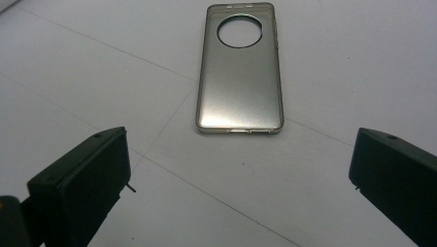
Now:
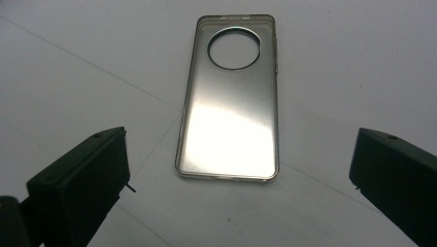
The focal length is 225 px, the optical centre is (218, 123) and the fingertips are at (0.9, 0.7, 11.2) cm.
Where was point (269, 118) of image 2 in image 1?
[273, 84]
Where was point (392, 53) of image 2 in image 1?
[374, 32]
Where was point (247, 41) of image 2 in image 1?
[251, 25]
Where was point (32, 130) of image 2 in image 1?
[64, 102]
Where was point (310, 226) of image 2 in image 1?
[312, 166]
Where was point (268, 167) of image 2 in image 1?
[274, 120]
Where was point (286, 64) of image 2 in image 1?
[285, 41]
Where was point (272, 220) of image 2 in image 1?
[280, 162]
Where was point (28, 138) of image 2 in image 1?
[61, 109]
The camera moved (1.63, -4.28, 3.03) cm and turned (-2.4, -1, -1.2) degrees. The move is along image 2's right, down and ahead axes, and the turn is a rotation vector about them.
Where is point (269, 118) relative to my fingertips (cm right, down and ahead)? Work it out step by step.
Same point in image 1: (273, 84)
Lens distortion: small
Without the rotation = (273, 84) rotated by (2.4, 1, 1.2) degrees = (279, 75)
Parallax in y = 75 - 118 = -43 px
Pixels from centre = 75 - 123 = -48 px
Depth = (focal length * move down - pixels from centre * move ahead) / parallax = (225 * (-4.28) - (-48) * 3.03) / (-43) = (-963 - (-145.44)) / (-43) = -817.56 / (-43) = 19.0 cm
Right of the camera = (x - centre x) * depth / focal length = (269 - 218) * 19.0 / 225 = 4.3 cm
Down from the camera = (y - centre y) * depth / focal length = (118 - 123) * 19.0 / 225 = -0.4 cm
Offset = (right, down, depth) - fingertips = (4.3, -0.4, 19.0) - (0.9, 0.7, 11.2) = (3.4, -1.1, 7.8) cm
Between the fingers? no
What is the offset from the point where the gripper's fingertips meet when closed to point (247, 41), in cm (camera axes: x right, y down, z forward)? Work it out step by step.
Same point in image 1: (251, 25)
Lens distortion: small
Without the rotation = (251, 25) rotated by (2.4, 1, 1.2) degrees = (258, 14)
Parallax in y = 14 - 41 = -27 px
Pixels from centre = 14 - 123 = -109 px
Depth = (focal length * move down - pixels from centre * move ahead) / parallax = (225 * (-4.28) - (-109) * 3.03) / (-27) = (-963 - (-330.27)) / (-27) = -632.73 / (-27) = 23.4 cm
Right of the camera = (x - centre x) * depth / focal length = (247 - 218) * 23.4 / 225 = 3.0 cm
Down from the camera = (y - centre y) * depth / focal length = (41 - 123) * 23.4 / 225 = -8.5 cm
Offset = (right, down, depth) - fingertips = (3.0, -8.5, 23.4) - (0.9, 0.7, 11.2) = (2.1, -9.2, 12.2) cm
Between the fingers? no
